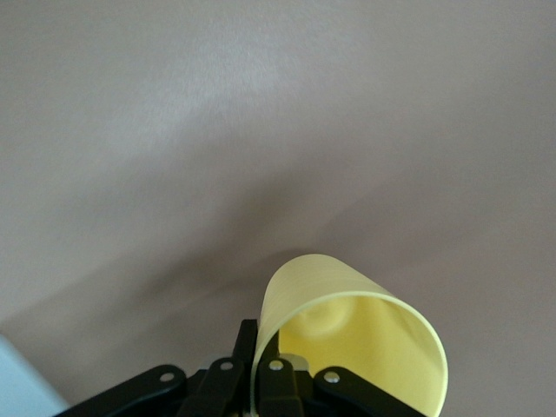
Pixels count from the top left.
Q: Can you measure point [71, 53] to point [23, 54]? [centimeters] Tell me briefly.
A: Around 2.3 centimetres, point to point.
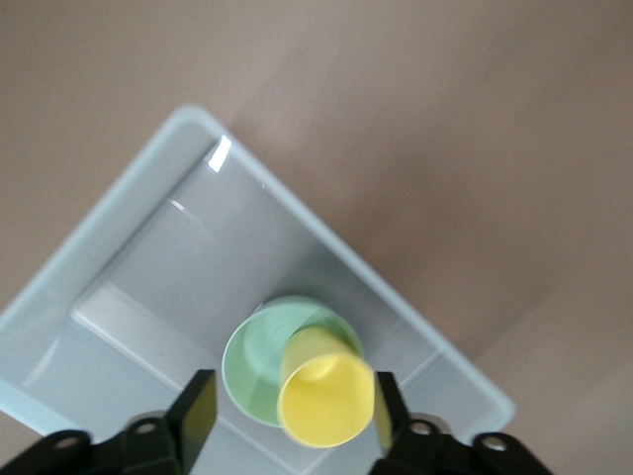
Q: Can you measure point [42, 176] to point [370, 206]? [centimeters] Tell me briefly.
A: Around 28.2 centimetres, point to point.
